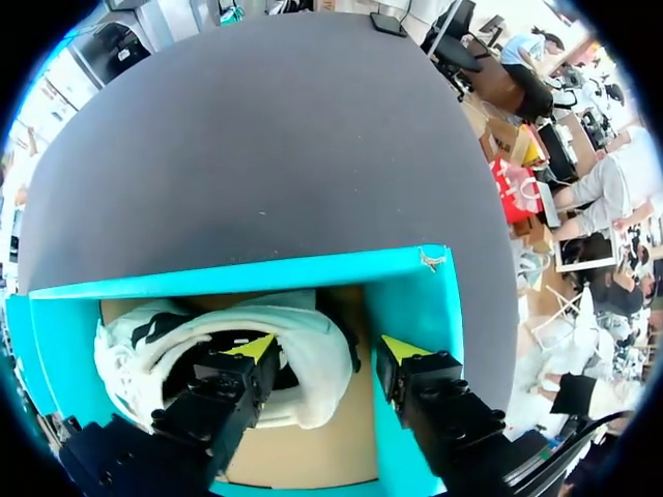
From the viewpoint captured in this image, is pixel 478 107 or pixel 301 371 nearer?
pixel 301 371

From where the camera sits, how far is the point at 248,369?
71mm

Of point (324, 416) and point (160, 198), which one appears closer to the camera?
point (324, 416)

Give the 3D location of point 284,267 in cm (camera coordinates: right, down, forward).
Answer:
(-1.5, 0.5, 7.0)

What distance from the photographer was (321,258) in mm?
72

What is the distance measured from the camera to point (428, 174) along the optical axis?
0.776ft

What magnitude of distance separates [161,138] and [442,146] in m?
0.403

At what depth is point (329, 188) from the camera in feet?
0.728

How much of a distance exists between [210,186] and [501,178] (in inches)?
45.45

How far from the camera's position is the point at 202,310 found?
187 mm

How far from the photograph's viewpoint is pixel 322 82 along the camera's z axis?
0.246 metres

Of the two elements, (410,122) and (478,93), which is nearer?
(410,122)

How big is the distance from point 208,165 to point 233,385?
240 millimetres

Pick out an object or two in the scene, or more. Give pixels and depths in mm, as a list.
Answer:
- shoe [310,383]: 88 mm

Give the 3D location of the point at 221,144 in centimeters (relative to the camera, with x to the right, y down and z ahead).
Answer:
(-13.2, -13.3, 21.9)

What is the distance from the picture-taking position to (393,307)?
129mm

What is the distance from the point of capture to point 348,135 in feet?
0.768

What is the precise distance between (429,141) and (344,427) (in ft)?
1.196
